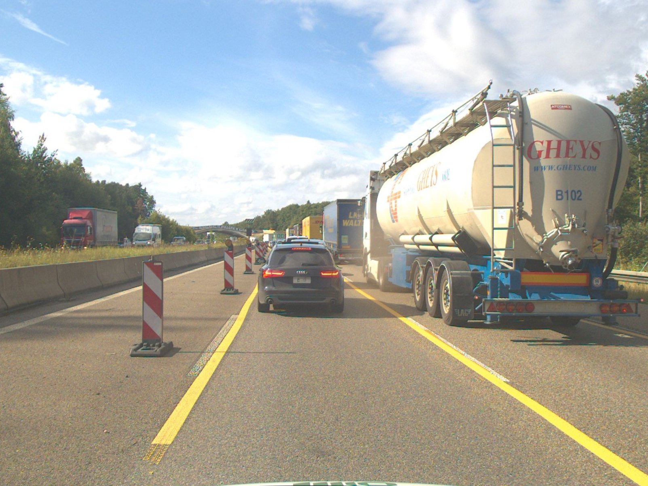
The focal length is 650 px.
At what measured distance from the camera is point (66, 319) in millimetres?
12355

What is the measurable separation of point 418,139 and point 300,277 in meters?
4.48

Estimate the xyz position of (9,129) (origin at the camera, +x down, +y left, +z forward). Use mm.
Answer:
(-10281, 29803, 61406)

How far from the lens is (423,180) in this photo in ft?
46.4

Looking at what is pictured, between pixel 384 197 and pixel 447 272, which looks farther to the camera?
pixel 384 197

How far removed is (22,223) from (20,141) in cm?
906

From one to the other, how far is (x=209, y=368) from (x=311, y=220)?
60.7m

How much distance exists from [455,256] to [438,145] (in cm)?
241

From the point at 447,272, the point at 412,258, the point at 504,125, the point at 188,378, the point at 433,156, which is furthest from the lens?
the point at 412,258

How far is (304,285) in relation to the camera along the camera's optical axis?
13.2 metres

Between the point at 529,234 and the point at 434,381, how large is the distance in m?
3.71

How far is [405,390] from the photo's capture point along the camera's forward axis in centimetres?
679

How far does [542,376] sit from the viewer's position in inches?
297

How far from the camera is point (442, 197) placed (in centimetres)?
1264

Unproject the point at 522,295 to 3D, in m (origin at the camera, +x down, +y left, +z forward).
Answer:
(0.76, -3.04, 10.08)

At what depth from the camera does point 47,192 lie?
78.6 meters

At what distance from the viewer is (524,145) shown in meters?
9.83

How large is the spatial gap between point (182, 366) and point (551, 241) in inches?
218

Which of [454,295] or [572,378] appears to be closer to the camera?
[572,378]

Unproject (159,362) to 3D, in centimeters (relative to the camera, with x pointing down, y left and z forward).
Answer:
(148, 213, 846)

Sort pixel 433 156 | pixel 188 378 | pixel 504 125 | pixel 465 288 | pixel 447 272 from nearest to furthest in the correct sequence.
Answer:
pixel 188 378, pixel 504 125, pixel 465 288, pixel 447 272, pixel 433 156

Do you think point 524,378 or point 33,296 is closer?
point 524,378

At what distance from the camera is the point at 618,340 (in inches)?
411
